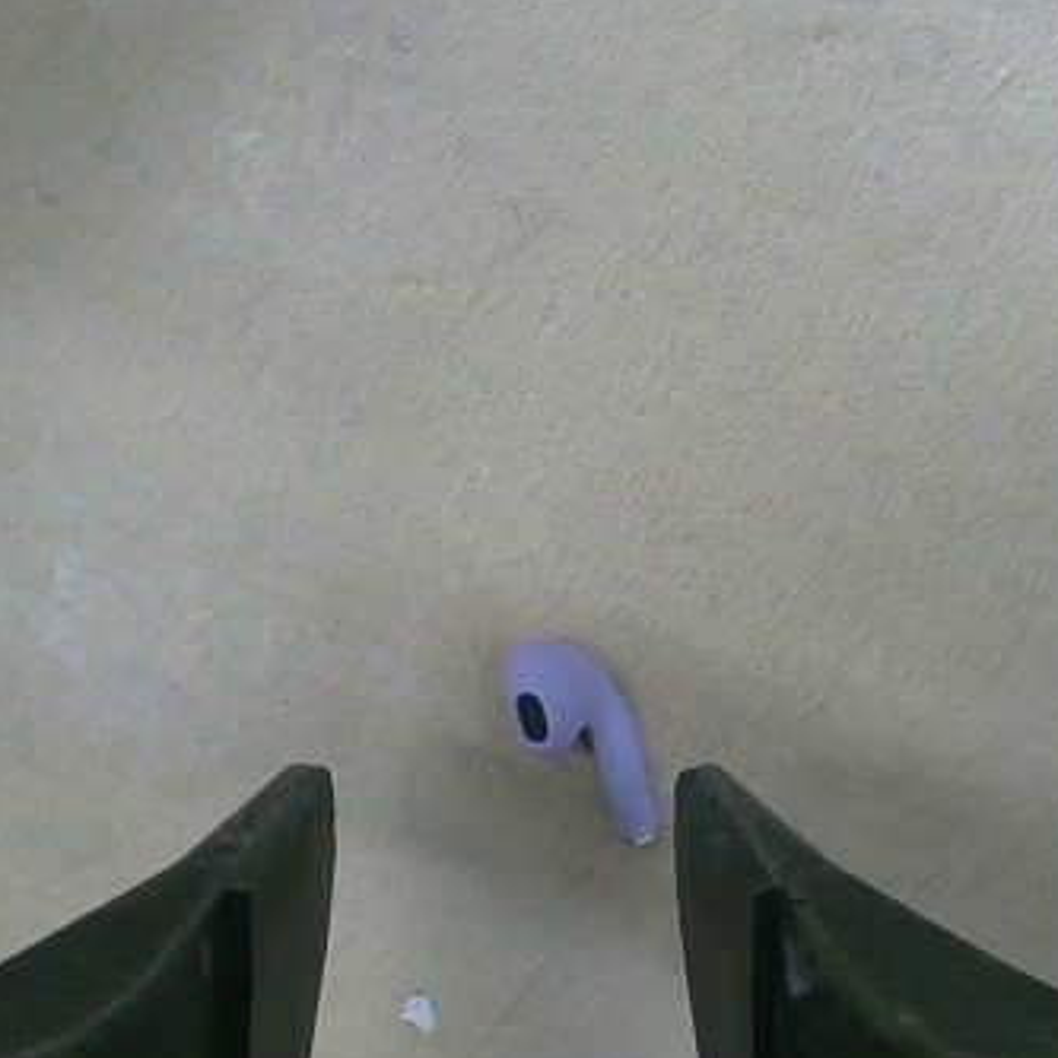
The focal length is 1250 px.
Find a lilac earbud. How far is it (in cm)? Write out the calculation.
Position in the image: (567, 706)
Edge pixels: (508, 653), (652, 788)
Size in pixels = sqrt((652 - 508)^2 + (788 - 653)^2) = 197 px
Actual size: about 2.7 cm
Distance = focal length * actual size / size in pixels = 1250 * 2.7 / 197 = 17.1 cm
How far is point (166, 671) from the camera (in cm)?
17.6
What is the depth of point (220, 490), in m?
0.17
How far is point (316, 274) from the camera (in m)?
0.16
